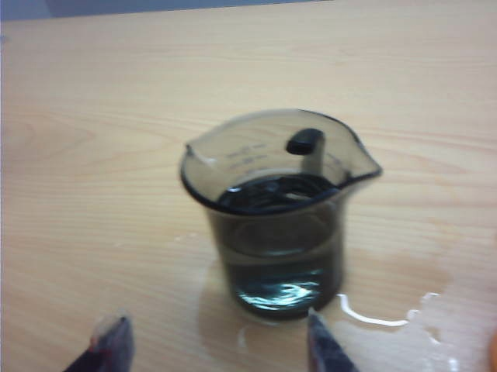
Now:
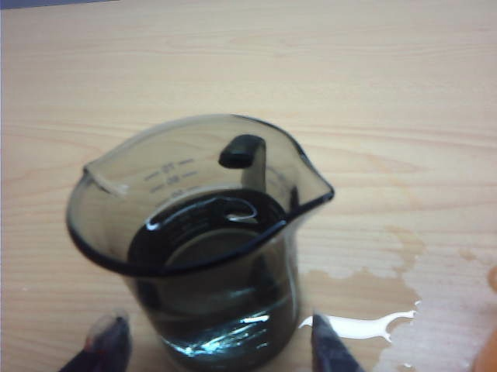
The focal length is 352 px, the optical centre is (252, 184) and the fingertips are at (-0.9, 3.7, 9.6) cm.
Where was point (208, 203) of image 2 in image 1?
[273, 181]
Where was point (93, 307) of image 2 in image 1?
[171, 261]
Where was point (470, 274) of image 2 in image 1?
out of view
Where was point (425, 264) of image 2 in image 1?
[460, 251]
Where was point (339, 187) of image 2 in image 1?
[387, 181]
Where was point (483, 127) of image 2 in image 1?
out of view
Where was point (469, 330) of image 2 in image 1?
[493, 306]
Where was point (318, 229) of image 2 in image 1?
[365, 216]
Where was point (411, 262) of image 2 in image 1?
[447, 248]
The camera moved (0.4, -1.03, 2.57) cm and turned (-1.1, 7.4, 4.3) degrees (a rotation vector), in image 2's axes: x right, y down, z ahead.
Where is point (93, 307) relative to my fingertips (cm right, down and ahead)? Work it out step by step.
Match in image 1: (171, 261)
Lens distortion: small
Without the rotation = (171, 261) rotated by (1.1, -7.4, -4.3) degrees = (128, 265)
Disparity in y = 265 − 307 = -42 px
Pixels from centre = 265 − 184 = 81 px
Depth = (focal length × move down − pixels from centre × move ahead) / disparity = (352 × (-1.03) − 81 × 2.57) / (-42) = (-362.56 − 208.17) / (-42) = -570.73 / (-42) = 13.6 cm
Right of the camera = (x − centre x) × depth / focal length = (93 − 252) × 13.6 / 352 = -6.1 cm
Down from the camera = (y − centre y) × depth / focal length = (307 − 184) × 13.6 / 352 = 4.8 cm
From the fingertips = (right, down, depth) − fingertips = (-6.1, 4.8, 13.6) − (-0.9, 3.7, 9.6) = (-5.2, 1.1, 4.0) cm
Between the fingers? no
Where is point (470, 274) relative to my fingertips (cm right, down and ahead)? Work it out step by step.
Match in image 1: out of view, so can't triangulate
Depth by eye ≈ 12.6 cm
Right of the camera = (x − centre x) × depth / focal length = (470 − 252) × 12.6 / 352 = 7.8 cm
Down from the camera = (y − centre y) × depth / focal length = (274 − 184) × 12.6 / 352 = 3.2 cm
From the fingertips = (right, down, depth) − fingertips = (7.8, 3.2, 12.6) − (-0.9, 3.7, 9.6) = (8.7, -0.5, 3.0) cm
Between the fingers? no
